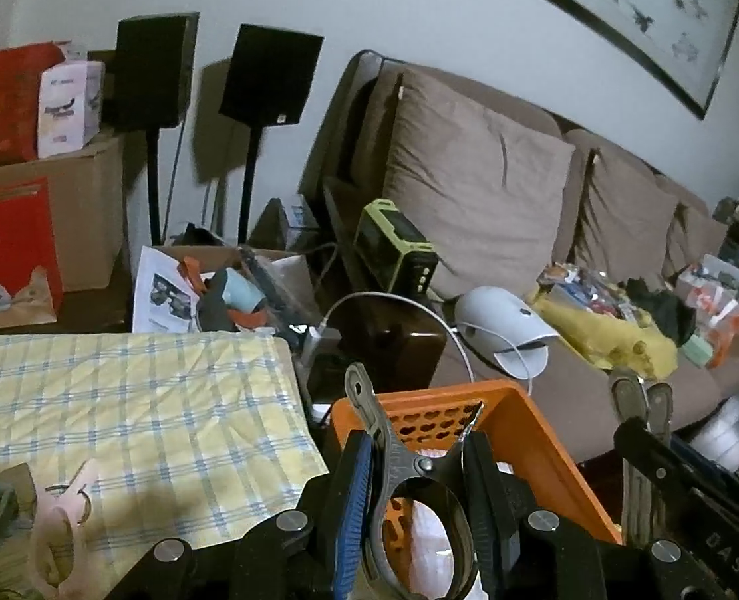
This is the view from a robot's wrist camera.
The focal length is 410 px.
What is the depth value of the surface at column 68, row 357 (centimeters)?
Maybe 31.7 cm.

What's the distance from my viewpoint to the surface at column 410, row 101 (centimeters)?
Close to 85.2 cm.

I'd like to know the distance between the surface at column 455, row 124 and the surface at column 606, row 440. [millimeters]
Estimated: 795 mm.

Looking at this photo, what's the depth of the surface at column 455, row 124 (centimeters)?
The depth is 87.7 cm.

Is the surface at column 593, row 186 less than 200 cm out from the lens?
yep

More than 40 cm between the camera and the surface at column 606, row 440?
yep

